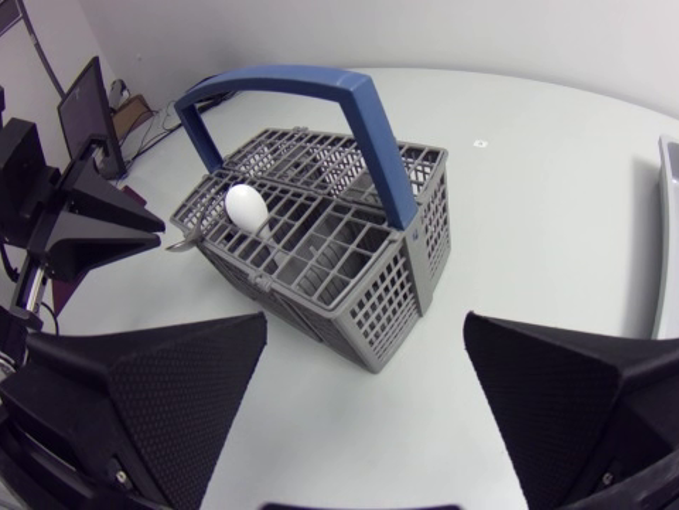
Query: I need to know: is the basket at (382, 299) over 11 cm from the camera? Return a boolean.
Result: true
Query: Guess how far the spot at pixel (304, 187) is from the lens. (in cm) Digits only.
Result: 23.6
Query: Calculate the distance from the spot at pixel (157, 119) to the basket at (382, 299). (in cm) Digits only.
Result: 140.2
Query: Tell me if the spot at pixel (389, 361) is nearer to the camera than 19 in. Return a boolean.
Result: true
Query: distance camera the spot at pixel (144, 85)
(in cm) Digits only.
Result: 161.4
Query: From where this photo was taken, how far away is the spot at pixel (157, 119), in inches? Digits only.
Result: 45.5
